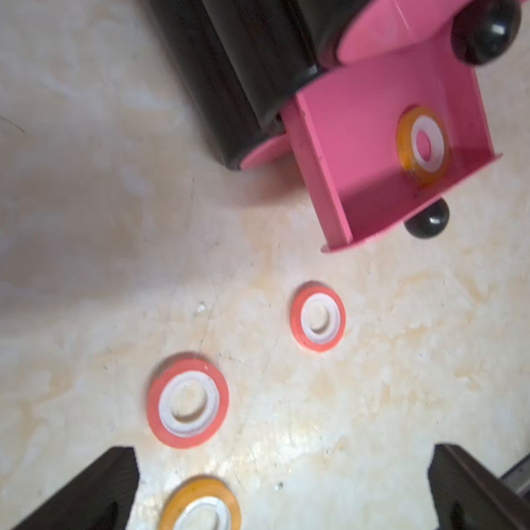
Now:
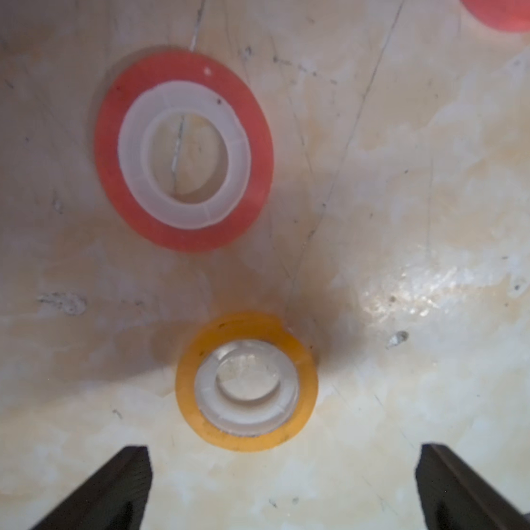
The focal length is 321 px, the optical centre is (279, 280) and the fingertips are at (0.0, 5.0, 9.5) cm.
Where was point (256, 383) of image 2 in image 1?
[202, 529]
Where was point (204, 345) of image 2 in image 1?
[181, 504]
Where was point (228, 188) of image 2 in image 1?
[207, 414]
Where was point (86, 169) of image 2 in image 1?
[133, 407]
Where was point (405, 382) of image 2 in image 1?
[283, 513]
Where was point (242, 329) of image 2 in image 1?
[202, 490]
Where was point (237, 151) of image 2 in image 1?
[213, 398]
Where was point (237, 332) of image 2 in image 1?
[199, 493]
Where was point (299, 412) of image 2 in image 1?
out of view
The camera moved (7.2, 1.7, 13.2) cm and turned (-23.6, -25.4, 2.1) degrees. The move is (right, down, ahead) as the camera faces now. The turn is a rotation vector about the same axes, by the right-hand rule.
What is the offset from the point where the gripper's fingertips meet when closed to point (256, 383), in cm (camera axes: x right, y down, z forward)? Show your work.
Same point in image 1: (202, 529)
Lens distortion: small
Corrected for the turn = (202, 529) rotated by (23.6, 25.4, -2.1) degrees = (355, 360)
Parallax in x = 355 − 256 = 99 px
Pixels from centre = 355 − 279 = 76 px
Depth = (focal length × move right − pixels from centre × move ahead) / parallax = (321 × 7.2 − 76 × 13.2) / 99 = (2311.2 − 1003.2) / 99 = 1308 / 99 = 13.2 cm
Right of the camera ≈ -0.9 cm
Down from the camera ≈ 4.0 cm
Offset = (right, down, depth) − fingertips = (-0.9, 4.0, 13.2) − (0.0, 5.0, 9.5) = (-0.9, -1.0, 3.7) cm
Between the fingers? no
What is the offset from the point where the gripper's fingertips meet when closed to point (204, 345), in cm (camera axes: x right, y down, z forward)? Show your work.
Same point in image 1: (181, 504)
Lens distortion: small
Corrected for the turn = (181, 504) rotated by (23.6, 25.4, -2.1) degrees = (337, 340)
Parallax in x = 337 − 204 = 133 px
Pixels from centre = 337 − 279 = 58 px
Depth = (focal length × move right − pixels from centre × move ahead) / parallax = (321 × 7.2 − 58 × 13.2) / 133 = (2311.2 − 765.6) / 133 = 1545.6 / 133 = 11.6 cm
Right of the camera = (x − centre x) × depth / focal length = (204 − 279) × 11.6 / 321 = -2.7 cm
Down from the camera = (y − centre y) × depth / focal length = (345 − 280) × 11.6 / 321 = 2.3 cm
Offset = (right, down, depth) − fingertips = (-2.7, 2.3, 11.6) − (0.0, 5.0, 9.5) = (-2.7, -2.7, 2.1) cm
Between the fingers? no
